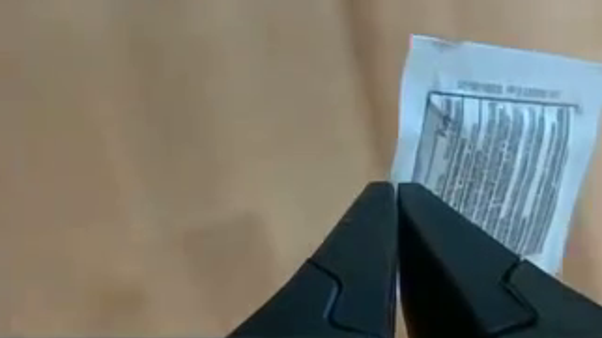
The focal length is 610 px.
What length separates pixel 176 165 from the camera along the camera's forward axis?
0.679ft

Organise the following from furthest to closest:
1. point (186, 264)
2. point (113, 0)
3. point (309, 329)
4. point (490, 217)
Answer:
point (186, 264) → point (113, 0) → point (490, 217) → point (309, 329)

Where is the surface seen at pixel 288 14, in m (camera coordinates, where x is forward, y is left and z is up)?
(0.206, 0.004, 0.053)

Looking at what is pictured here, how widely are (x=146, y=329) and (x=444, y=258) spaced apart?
0.159 meters

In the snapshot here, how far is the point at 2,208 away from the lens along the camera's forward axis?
198mm

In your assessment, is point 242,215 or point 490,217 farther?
point 242,215

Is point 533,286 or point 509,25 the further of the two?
point 509,25

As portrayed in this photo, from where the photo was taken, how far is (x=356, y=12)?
0.211 meters

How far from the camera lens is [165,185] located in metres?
0.207

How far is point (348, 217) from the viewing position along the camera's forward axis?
0.091 meters

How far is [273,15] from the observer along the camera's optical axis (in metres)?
0.205

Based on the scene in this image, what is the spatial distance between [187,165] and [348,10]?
0.252ft

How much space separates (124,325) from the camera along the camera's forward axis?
0.213 m

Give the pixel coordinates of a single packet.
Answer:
(507, 144)

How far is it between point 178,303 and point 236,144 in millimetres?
57

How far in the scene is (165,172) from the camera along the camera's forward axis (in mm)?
207

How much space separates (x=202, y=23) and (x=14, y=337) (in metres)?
0.117

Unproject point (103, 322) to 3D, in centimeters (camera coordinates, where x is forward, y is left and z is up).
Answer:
(21.1, 6.4, -5.0)
